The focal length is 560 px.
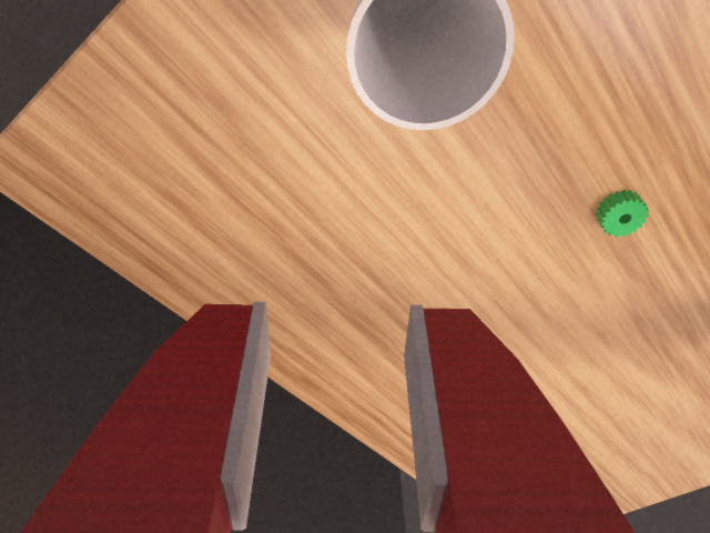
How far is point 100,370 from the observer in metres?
0.60

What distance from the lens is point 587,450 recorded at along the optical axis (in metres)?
0.60

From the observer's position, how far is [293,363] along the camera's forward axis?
505mm

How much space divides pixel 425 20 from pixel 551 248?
202mm

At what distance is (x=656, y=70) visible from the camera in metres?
0.34

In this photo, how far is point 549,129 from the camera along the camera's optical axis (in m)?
0.36

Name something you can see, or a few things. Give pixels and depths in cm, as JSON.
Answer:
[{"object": "gear", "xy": [621, 213], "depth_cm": 39.1}, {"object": "cup", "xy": [428, 58], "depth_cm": 28.0}]

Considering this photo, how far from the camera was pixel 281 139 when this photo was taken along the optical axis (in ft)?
1.19

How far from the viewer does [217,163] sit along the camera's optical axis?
374mm

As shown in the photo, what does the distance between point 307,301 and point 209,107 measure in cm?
17.5

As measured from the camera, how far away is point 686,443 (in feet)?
1.97

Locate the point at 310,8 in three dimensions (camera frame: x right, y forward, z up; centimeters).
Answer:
(-2.5, 31.3, 14.4)

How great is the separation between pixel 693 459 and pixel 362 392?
1.281 ft

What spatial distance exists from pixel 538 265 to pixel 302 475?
19.33 inches

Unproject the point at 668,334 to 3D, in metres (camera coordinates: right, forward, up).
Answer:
(0.275, 0.490, -0.060)

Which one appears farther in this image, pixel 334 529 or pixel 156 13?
pixel 334 529

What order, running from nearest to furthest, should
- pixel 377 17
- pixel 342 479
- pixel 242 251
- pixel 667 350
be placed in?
pixel 377 17 → pixel 242 251 → pixel 667 350 → pixel 342 479

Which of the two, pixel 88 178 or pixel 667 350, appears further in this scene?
pixel 667 350
